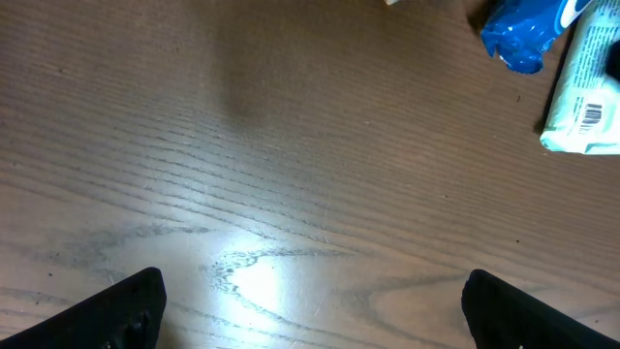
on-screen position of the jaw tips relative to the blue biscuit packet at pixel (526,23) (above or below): Below.
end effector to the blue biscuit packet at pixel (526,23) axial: 5.2 inches.
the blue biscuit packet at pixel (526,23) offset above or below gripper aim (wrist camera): 2.8 inches up.
